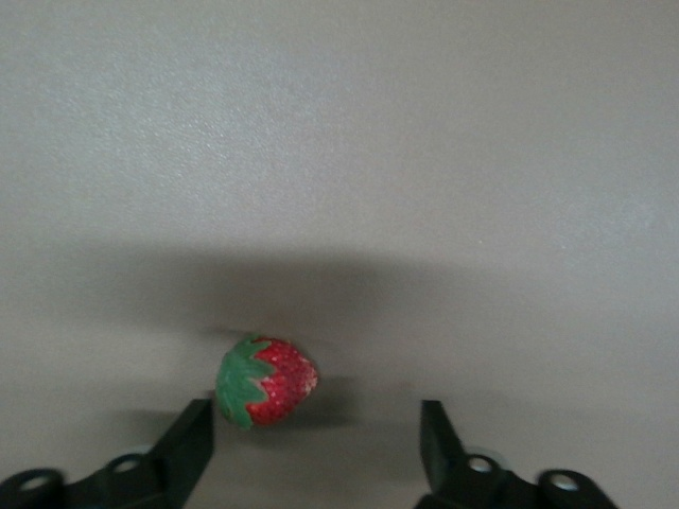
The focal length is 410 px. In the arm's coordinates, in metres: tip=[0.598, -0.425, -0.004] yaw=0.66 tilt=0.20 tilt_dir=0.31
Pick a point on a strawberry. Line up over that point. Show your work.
Strawberry: at (265, 376)
Where the gripper would land: (316, 411)
Offset right in the image: about -0.019 m
Offset up in the image: about 0.025 m
Image right, in the arm's axes = (cos(yaw), sin(yaw)) = (cos(0.66), sin(0.66)) = (0.790, 0.613)
Image up, in the arm's axes = (-sin(yaw), cos(yaw)) = (-0.613, 0.790)
Move = offset right * image right + offset up * image up = -0.019 * (0.790, 0.613) + 0.025 * (-0.613, 0.790) = (-0.030, 0.008) m
Goal = tip + move = (0.598, -0.425) + (-0.030, 0.008) = (0.568, -0.417) m
Distance to move = sqrt((-0.030)^2 + 0.008^2) = 0.031 m
Lined up to begin with (within 0.02 m)? 0.031 >= 0.02, so no
